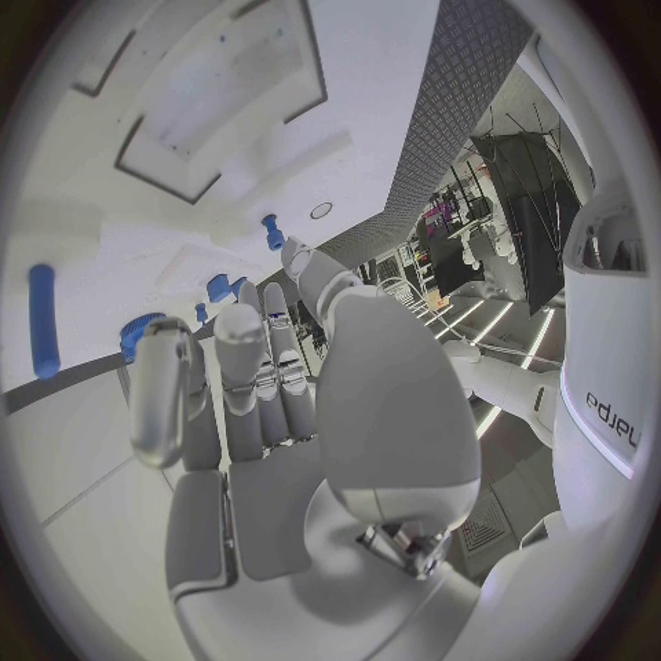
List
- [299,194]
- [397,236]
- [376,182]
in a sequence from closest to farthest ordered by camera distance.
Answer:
[299,194], [376,182], [397,236]

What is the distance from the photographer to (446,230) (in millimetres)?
1895

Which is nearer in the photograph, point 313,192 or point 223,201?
point 223,201

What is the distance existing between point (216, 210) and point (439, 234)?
2.616m

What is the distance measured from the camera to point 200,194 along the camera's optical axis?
0.062 metres

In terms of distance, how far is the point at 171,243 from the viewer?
9.5cm

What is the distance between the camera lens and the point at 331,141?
0.090m

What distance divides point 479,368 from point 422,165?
39.8cm

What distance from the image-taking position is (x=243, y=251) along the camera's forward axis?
0.513 feet

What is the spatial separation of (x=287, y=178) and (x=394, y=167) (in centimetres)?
10.9

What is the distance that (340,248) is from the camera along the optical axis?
33.0 centimetres

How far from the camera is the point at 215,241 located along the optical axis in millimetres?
123

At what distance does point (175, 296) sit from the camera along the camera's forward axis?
15.5 cm

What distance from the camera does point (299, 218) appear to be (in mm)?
156

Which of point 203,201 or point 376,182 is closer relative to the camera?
point 203,201

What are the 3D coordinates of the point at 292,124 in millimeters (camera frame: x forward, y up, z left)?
(69, 81, 16)

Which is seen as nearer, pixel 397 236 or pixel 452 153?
pixel 452 153

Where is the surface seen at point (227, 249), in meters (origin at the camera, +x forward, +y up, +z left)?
(0.141, 0.055, 0.083)

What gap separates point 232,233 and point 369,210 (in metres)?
0.171

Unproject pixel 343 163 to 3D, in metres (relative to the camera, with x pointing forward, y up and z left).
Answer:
(0.113, 0.097, -0.014)

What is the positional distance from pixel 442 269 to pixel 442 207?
3.354 ft

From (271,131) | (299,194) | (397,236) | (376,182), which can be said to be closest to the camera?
(271,131)

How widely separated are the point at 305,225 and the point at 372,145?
0.291 ft
